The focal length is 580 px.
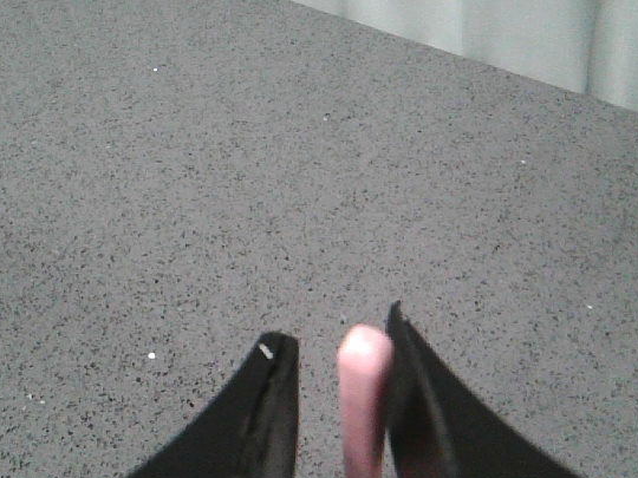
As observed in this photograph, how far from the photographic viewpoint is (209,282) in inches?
15.33

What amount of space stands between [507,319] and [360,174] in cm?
15.7

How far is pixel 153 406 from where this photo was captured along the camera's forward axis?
1.104 ft

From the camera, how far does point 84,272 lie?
403 millimetres

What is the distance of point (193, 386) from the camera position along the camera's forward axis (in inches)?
13.46

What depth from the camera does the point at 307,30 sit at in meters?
0.58

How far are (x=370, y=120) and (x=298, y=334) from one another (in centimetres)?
21.0

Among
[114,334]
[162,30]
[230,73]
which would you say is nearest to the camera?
[114,334]

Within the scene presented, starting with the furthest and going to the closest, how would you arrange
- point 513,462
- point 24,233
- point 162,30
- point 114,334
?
point 162,30, point 24,233, point 114,334, point 513,462

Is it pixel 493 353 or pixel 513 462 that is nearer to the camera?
pixel 513 462

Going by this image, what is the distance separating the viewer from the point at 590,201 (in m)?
0.41

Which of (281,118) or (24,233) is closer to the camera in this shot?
(24,233)

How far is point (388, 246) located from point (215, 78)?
256mm

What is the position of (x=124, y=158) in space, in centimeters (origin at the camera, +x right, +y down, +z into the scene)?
(-15.9, -6.6, 47.7)

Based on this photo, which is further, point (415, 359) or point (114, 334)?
point (114, 334)

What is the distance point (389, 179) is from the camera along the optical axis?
0.44 m

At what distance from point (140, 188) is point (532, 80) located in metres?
0.34

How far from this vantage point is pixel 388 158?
45.4 cm

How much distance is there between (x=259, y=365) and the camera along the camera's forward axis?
0.325 feet

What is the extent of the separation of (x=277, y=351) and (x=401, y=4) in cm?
50.5

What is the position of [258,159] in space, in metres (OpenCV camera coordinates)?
(-0.049, -0.064, 0.464)

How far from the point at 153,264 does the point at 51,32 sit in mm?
361

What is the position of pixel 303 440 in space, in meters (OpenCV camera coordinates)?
(-0.008, 0.108, 0.318)
